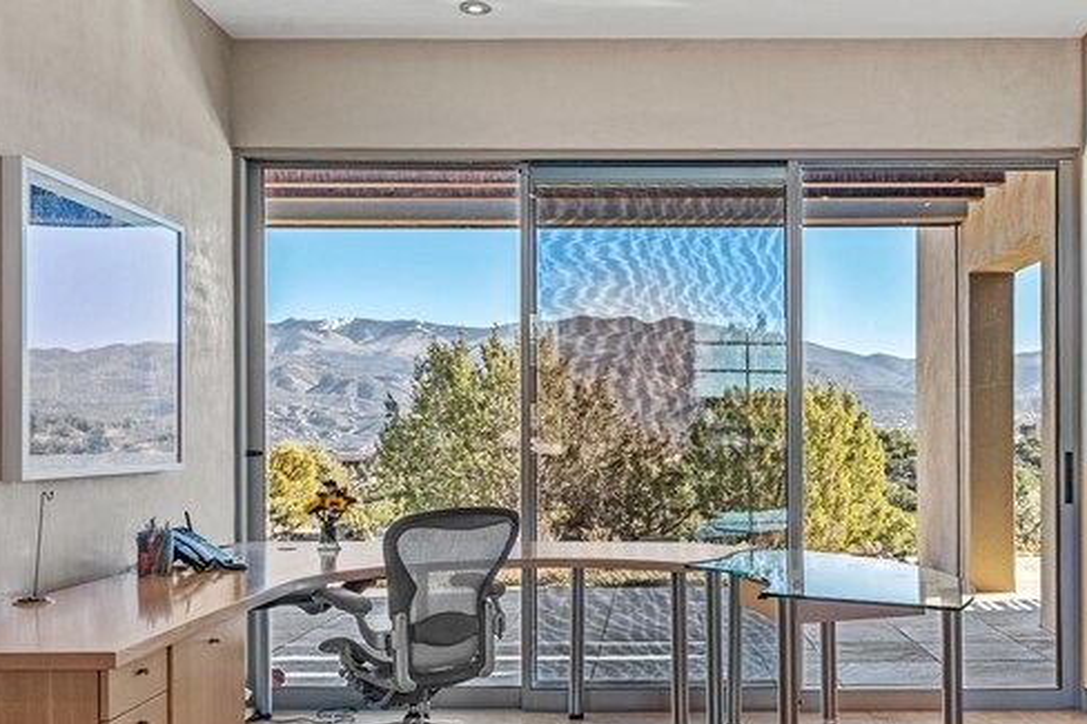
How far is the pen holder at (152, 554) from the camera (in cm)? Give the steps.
Edge pixels: (154, 527), (154, 575)
Real size ≈ 15.7 cm
Size in pixels = 575 - 527 = 48 px
Focal length ≈ 1170 px
Depth = focal length * real size / size in pixels = 1170 * 15.7 / 48 = 382.7 cm
